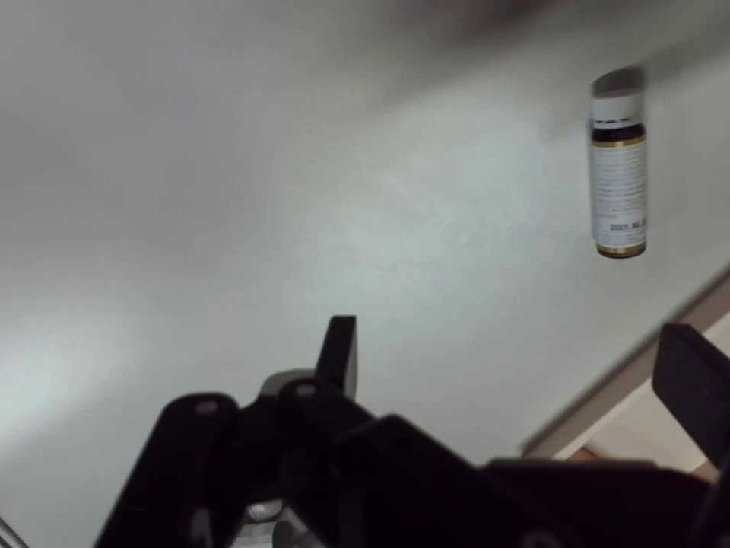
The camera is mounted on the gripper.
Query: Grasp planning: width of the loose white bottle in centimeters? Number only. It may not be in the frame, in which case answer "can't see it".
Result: 2.6
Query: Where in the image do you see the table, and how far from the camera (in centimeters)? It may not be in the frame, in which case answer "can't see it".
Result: (218, 151), 30.2cm
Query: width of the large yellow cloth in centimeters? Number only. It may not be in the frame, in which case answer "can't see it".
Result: can't see it
